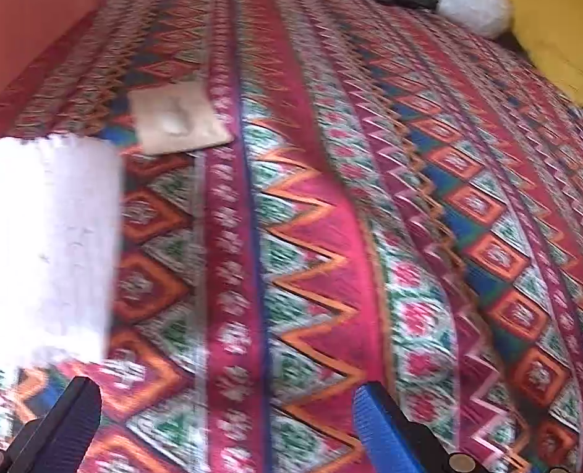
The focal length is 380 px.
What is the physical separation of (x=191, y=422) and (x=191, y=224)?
87 mm

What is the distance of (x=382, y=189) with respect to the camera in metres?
0.22

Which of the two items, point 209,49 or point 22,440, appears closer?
point 22,440

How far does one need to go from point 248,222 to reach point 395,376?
93mm

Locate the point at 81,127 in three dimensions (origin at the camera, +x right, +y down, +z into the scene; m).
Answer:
(-0.124, -0.070, 0.201)

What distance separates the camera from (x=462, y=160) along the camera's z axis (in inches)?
10.23

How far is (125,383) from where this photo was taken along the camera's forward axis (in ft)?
0.39

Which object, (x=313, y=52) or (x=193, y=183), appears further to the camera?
(x=313, y=52)

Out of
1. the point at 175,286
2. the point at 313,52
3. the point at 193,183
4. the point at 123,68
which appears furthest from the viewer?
the point at 313,52

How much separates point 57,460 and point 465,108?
15.57 inches

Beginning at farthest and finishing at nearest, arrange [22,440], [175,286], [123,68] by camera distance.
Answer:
[123,68] → [175,286] → [22,440]

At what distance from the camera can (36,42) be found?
0.830 feet

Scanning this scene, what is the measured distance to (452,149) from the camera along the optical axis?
0.874 ft

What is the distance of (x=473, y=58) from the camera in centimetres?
47.3

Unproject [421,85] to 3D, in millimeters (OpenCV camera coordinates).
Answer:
(132, -148, 339)

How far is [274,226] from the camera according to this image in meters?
0.17

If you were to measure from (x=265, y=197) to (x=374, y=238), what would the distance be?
0.06m

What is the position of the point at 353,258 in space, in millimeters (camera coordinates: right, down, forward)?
(28, 9, 171)

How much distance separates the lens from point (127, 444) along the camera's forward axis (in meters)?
0.11

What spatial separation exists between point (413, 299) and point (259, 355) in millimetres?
74

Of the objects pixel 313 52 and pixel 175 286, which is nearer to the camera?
pixel 175 286

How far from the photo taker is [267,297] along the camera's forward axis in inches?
5.99

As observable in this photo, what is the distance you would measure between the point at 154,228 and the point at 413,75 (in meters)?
0.31
